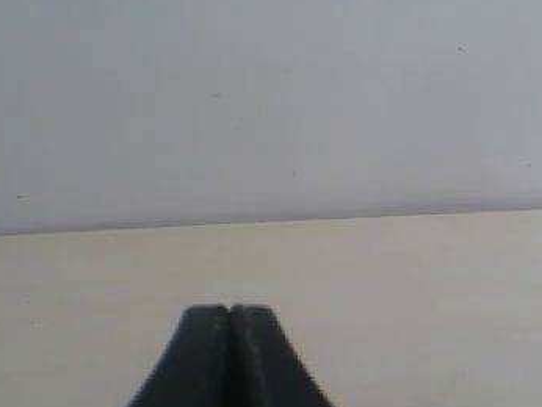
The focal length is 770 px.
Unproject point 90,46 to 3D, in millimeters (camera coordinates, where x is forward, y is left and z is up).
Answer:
(641, 154, 134)

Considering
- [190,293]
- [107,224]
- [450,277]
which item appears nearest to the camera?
[190,293]

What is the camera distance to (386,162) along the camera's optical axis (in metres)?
0.761

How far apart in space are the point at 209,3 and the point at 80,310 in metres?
0.278

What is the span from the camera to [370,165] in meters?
0.758

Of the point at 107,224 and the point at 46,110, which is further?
the point at 107,224

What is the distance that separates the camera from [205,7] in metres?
0.653

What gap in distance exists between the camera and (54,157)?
67.3 centimetres

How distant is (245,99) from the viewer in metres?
0.697

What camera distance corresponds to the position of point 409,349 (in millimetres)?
552

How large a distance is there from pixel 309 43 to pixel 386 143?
131mm

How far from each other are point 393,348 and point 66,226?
322 millimetres

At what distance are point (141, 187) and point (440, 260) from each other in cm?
27.4

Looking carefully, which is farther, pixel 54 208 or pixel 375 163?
pixel 375 163

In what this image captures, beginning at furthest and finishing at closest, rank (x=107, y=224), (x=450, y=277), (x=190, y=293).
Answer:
(x=107, y=224) > (x=450, y=277) > (x=190, y=293)

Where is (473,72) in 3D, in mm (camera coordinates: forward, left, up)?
(745, -193, 125)

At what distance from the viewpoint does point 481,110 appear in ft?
2.506

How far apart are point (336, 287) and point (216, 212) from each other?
162 mm

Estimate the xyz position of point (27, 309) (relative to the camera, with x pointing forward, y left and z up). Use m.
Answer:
(0.565, 0.179, -0.078)

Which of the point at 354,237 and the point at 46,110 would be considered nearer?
the point at 46,110

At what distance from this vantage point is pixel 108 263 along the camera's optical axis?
0.639 metres

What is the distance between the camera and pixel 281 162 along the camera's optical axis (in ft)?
2.402

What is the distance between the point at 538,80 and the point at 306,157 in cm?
24.0
